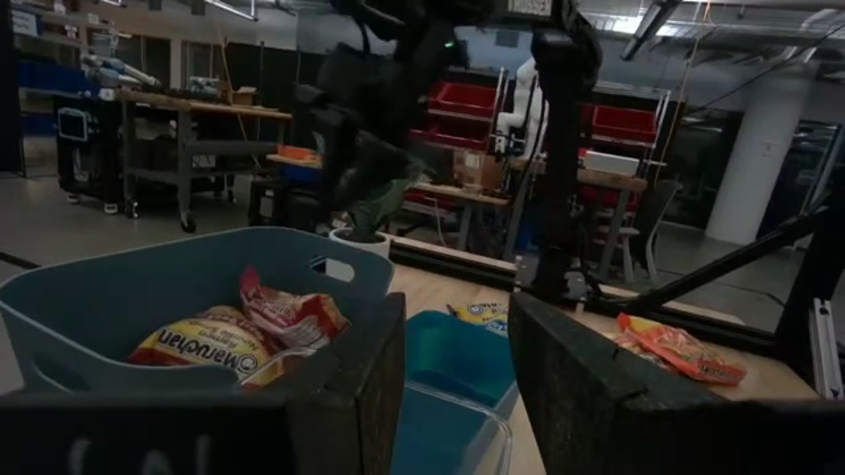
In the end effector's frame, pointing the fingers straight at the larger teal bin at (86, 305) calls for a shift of 27.6 centimetres left and 10.5 centimetres down.
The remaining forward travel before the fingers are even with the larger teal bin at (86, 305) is 19.6 centimetres.
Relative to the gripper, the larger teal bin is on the left.
